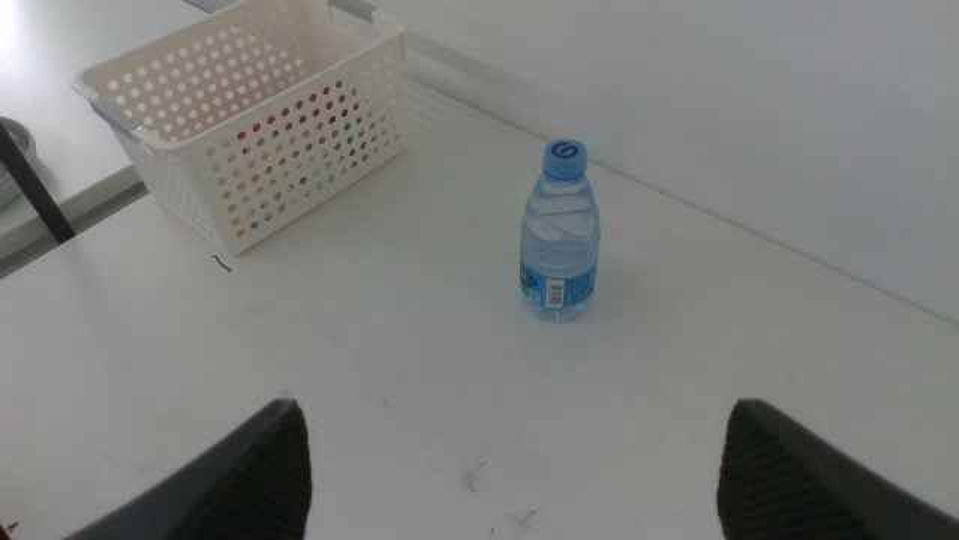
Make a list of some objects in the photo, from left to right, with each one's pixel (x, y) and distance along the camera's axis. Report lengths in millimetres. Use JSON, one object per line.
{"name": "white plastic basket", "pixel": [246, 119], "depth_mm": 563}
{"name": "blue plastic water bottle", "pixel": [561, 230], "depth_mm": 515}

